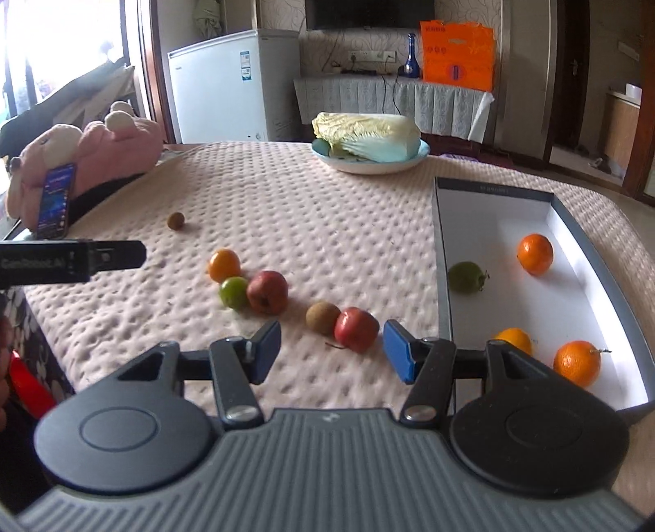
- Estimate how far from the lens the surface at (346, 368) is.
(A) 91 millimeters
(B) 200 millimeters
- (B) 200 millimeters
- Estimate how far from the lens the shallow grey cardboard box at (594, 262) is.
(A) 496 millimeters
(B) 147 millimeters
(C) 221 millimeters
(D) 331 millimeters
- (C) 221 millimeters
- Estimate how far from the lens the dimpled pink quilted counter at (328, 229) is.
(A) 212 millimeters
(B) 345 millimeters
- (B) 345 millimeters
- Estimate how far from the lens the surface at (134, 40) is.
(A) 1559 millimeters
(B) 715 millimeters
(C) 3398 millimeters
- (A) 1559 millimeters
